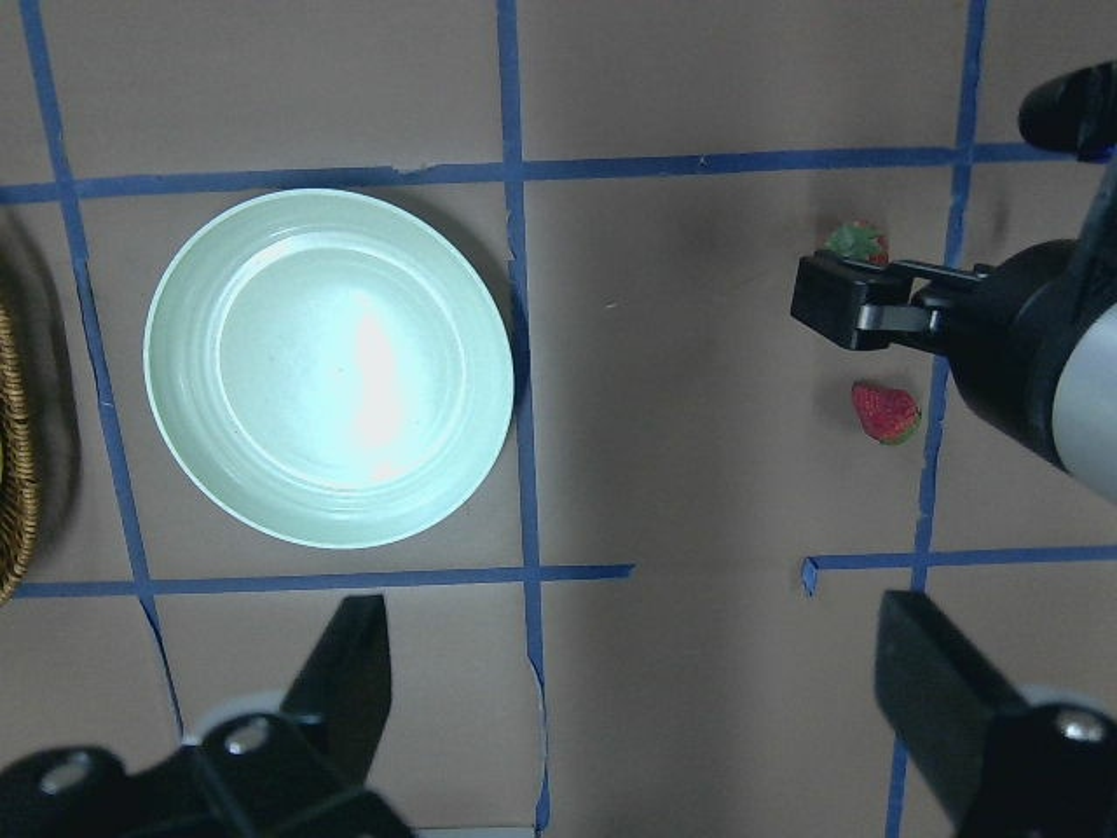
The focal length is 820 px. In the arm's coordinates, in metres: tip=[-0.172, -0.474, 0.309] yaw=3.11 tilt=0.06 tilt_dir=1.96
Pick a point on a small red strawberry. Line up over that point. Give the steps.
Small red strawberry: pixel (890, 414)
Going straight down, the gripper lands at: (590, 339)
Gap right in the picture ~ 0.164 m
Gap up in the picture ~ -0.042 m
Picture right, in the arm's axes = (cos(yaw), sin(yaw)) = (cos(3.11), sin(3.11)) = (-1.000, 0.032)
Picture up, in the arm's axes = (-sin(yaw), cos(yaw)) = (-0.032, -1.000)
Move = gap right * picture right + gap up * picture up = 0.164 * (-1.000, 0.032) + (-0.042) * (-0.032, -1.000) = (-0.163, 0.047) m
Goal = tip + move = (-0.172, -0.474) + (-0.163, 0.047) = (-0.335, -0.427) m
Length of the move = sqrt((-0.163)**2 + 0.047**2) = 0.170 m
Lined up before the move (within 0.02 m)? 0.170 >= 0.02, so no
